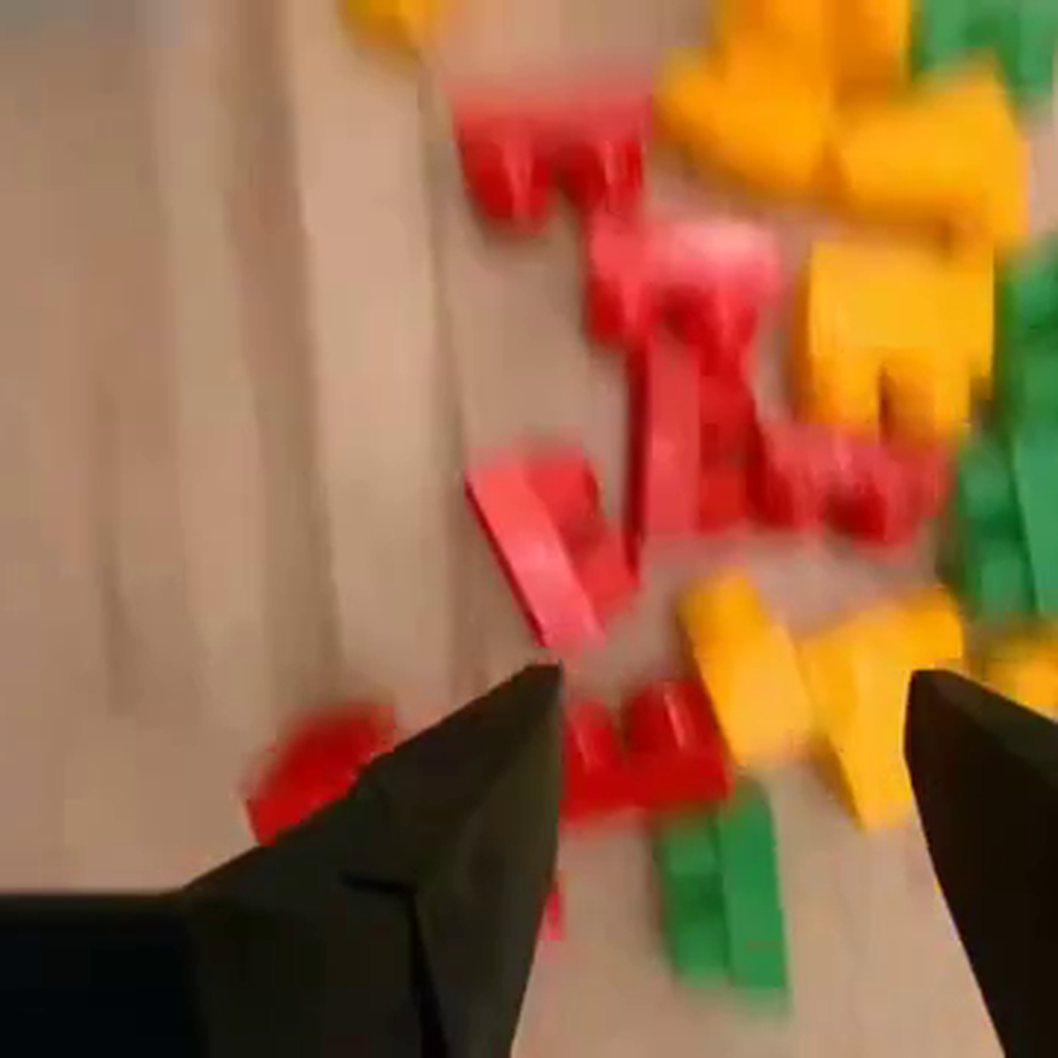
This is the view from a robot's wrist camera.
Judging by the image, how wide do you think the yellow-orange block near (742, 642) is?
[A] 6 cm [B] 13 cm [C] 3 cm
[C]
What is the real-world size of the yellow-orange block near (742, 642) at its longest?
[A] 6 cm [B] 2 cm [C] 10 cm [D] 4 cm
[A]
